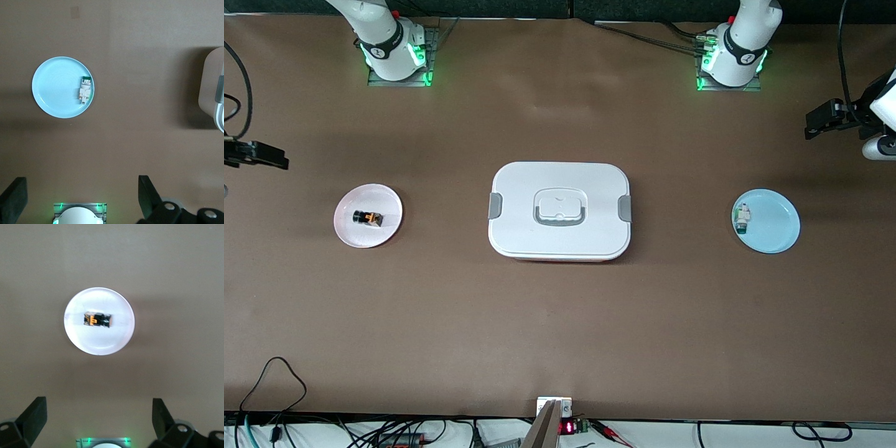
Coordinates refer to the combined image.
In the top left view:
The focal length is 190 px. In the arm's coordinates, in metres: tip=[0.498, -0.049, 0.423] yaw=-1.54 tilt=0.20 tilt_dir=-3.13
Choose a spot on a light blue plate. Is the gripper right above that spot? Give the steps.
Light blue plate: pixel (53, 87)
Going straight down, the gripper lands at: (92, 90)
Gap right in the picture ≈ -0.119 m
Gap up in the picture ≈ 0.008 m
Picture right, in the arm's axes = (cos(yaw), sin(yaw)) = (cos(-1.54), sin(-1.54)) = (0.031, -1.000)
Picture up, in the arm's axes = (-sin(yaw), cos(yaw)) = (1.000, 0.031)
Move = gap right × picture right + gap up × picture up = -0.119 × (0.031, -1.000) + 0.008 × (1.000, 0.031) = (0.004, 0.119) m
Goal = tip + move = (0.498, -0.049) + (0.004, 0.119) = (0.502, 0.070) m
Distance to move = √(0.004² + 0.119²) = 0.119 m
Lined up (within 0.02 m)? 0.119 ≥ 0.02, so no
